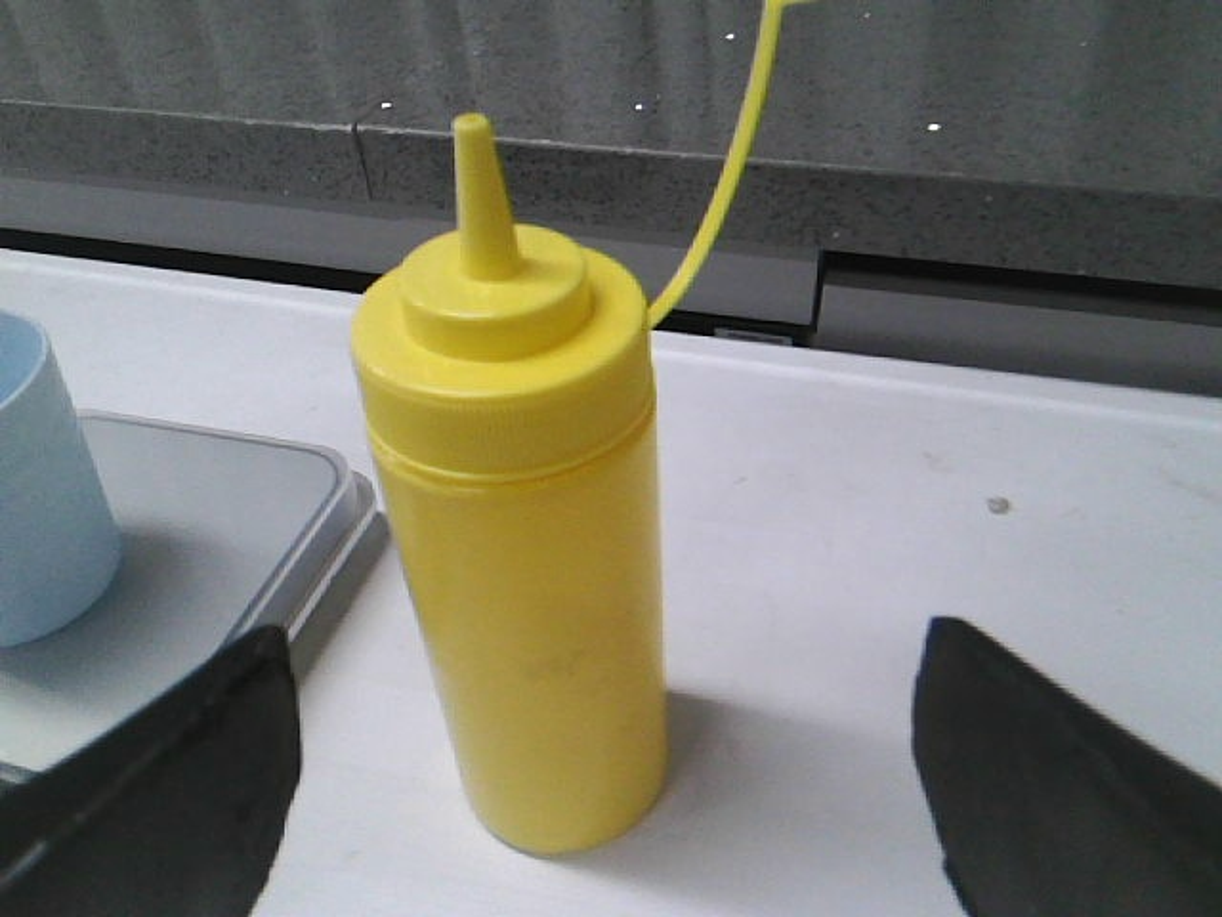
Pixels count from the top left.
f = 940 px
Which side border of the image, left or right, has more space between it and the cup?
right
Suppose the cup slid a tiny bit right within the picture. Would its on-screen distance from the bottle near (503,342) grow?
no
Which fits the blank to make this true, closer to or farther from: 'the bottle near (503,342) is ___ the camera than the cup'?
closer to
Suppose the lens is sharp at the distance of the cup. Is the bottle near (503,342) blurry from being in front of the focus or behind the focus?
in front of the focus
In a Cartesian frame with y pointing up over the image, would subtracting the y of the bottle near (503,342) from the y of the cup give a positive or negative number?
negative
